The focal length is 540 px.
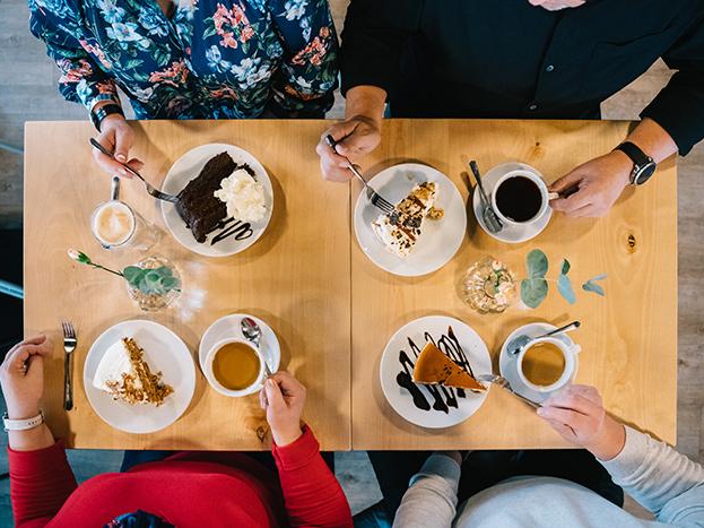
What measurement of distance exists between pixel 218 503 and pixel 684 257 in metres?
2.20

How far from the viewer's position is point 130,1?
1.27 meters

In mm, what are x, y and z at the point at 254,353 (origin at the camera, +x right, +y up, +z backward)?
(-245, -225, -1353)

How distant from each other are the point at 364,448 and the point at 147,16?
1206mm

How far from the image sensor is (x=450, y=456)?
1665 millimetres

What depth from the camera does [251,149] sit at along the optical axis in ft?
4.71

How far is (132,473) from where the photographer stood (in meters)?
1.37

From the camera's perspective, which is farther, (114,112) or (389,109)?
(389,109)

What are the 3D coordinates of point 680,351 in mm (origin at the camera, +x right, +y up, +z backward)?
(1460, -386, -2384)

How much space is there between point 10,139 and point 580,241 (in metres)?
2.47

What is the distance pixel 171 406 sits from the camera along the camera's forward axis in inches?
54.3

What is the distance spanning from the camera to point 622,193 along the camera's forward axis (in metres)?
1.43

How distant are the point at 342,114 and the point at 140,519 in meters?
1.80

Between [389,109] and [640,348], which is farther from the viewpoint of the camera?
[389,109]

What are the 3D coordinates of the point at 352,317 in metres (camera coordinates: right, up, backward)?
(0.00, -0.14, -1.41)

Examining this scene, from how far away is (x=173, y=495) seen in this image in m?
1.31

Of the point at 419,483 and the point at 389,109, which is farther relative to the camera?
the point at 389,109

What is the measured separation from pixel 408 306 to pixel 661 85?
1.83 m

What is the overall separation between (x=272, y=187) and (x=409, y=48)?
65 cm

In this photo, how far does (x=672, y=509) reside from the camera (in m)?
1.36

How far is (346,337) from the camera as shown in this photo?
4.61 ft
